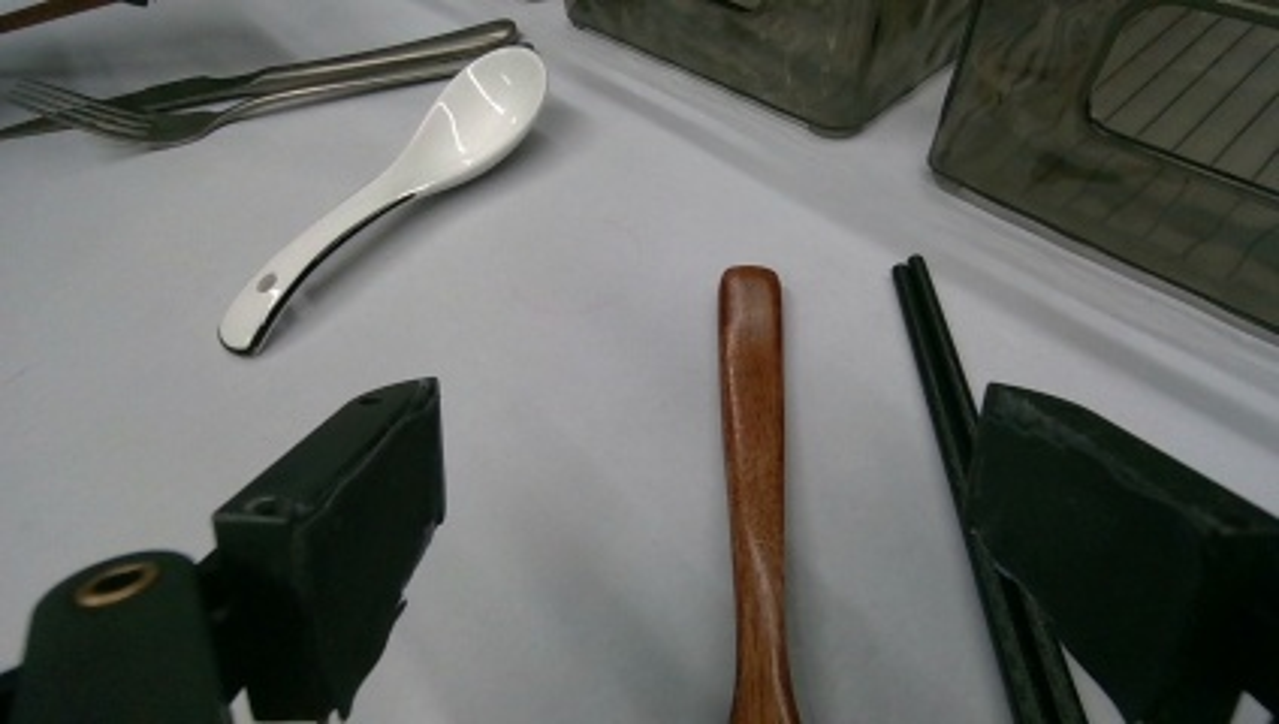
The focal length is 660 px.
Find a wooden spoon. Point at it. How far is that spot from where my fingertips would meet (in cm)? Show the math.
Where the fingertips would meet: pixel (690, 413), depth ≈ 11.2 cm
Wooden spoon: pixel (752, 454), depth ≈ 13.7 cm
Ahead = object depth - fingertip depth = 13.7 - 11.2 = 2.5 cm
Right of the fingertips ≈ 1.5 cm
Down from the fingertips ≈ 1.0 cm
Distance = sqrt(ahead^2 + right^2 + down^2) = sqrt(2.5^2 + 1.5^2 + 1.0^2) = 3.1 cm
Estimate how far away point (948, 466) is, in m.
0.14
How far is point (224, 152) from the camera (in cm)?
24.8
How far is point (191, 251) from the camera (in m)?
0.21
